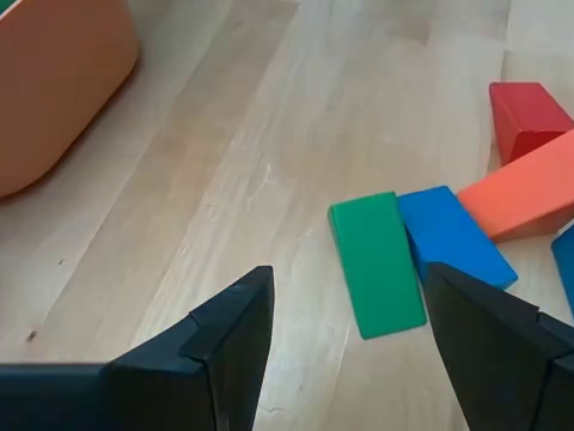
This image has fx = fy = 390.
Find the distance between the green bar at pixel x=377, y=263 and the camera.
[1] 22 inches
[2] 7 inches
[3] 12 inches
Answer:
2
How far is the point at x=90, y=200 from where the picture was taken?
[1] 18 inches
[2] 9 inches
Answer:
2
Please report the distance between the lens and the point at x=321, y=356.
[1] 6 inches
[2] 2 inches
[3] 1 inch
[4] 4 inches
Answer:
1
Identify whichever of the point at x=501, y=103 and the point at x=368, y=359 lies farther from the camera.
[1] the point at x=368, y=359
[2] the point at x=501, y=103
Answer:
2
Is the point at x=521, y=412 in front of the point at x=385, y=279, as seen from the camera?
[1] No
[2] Yes
Answer:
2
